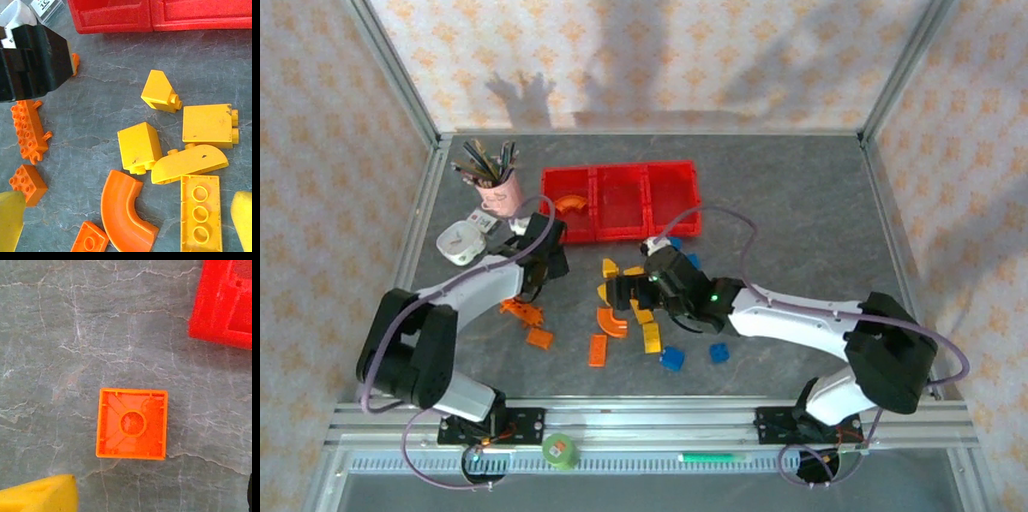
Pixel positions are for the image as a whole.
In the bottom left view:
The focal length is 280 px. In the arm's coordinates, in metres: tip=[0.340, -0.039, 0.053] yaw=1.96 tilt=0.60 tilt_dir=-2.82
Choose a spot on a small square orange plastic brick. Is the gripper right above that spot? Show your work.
Small square orange plastic brick: pixel (133, 423)
Spot straight below the gripper: (155, 468)
Gap right in the picture: about -0.010 m
Gap up in the picture: about 0.023 m
Picture right, in the arm's axes = (cos(yaw), sin(yaw)) = (cos(1.96), sin(1.96)) = (-0.379, 0.925)
Picture up, in the arm's axes = (-sin(yaw), cos(yaw)) = (-0.925, -0.379)
Move = gap right * picture right + gap up * picture up = -0.010 * (-0.379, 0.925) + 0.023 * (-0.925, -0.379) = (-0.017, -0.018) m
Target = tip + move = (0.340, -0.039) + (-0.017, -0.018) = (0.323, -0.057) m
Length of the move = sqrt((-0.017)^2 + (-0.018)^2) = 0.025 m
Lined up (within 0.02 m)? 0.025 >= 0.02, so no
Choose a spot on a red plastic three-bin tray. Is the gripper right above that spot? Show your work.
Red plastic three-bin tray: pixel (214, 302)
Spot straight below the gripper: (155, 468)
Gap right in the picture: about 0.022 m
Gap up in the picture: about 0.067 m
Picture right, in the arm's axes = (cos(yaw), sin(yaw)) = (cos(1.96), sin(1.96)) = (-0.379, 0.925)
Picture up, in the arm's axes = (-sin(yaw), cos(yaw)) = (-0.925, -0.379)
Move = gap right * picture right + gap up * picture up = 0.022 * (-0.379, 0.925) + 0.067 * (-0.925, -0.379) = (-0.070, -0.005) m
Target = tip + move = (0.340, -0.039) + (-0.070, -0.005) = (0.270, -0.044) m
Length of the move = sqrt((-0.070)^2 + (-0.005)^2) = 0.070 m
Lined up (within 0.02 m)? 0.070 >= 0.02, so no
